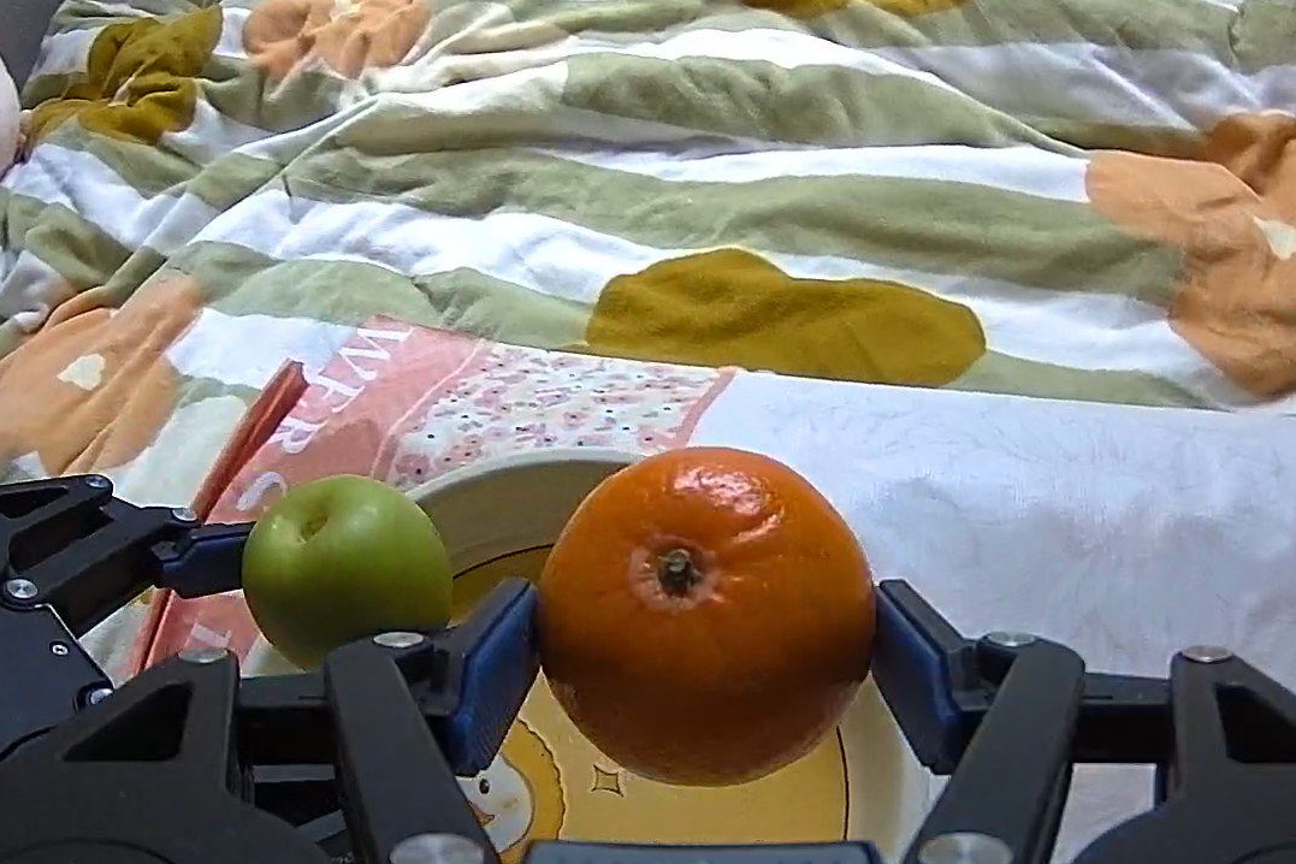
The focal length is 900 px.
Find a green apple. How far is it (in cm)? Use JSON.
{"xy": [347, 560], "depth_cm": 19.4}
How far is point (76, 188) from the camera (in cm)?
75.4
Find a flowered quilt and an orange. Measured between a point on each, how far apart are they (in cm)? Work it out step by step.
Flowered quilt: pixel (1149, 125), depth ≈ 59.5 cm
Orange: pixel (700, 592), depth ≈ 11.8 cm
Gap across the image ≈ 40.8 cm
Depth gap = 59.5 - 11.8 = 47.7 cm
Distance = √(gap across the image² + depth gap²) = √(40.8² + 47.7²) = 62.8 cm
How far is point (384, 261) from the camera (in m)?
0.71
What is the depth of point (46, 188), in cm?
75.1
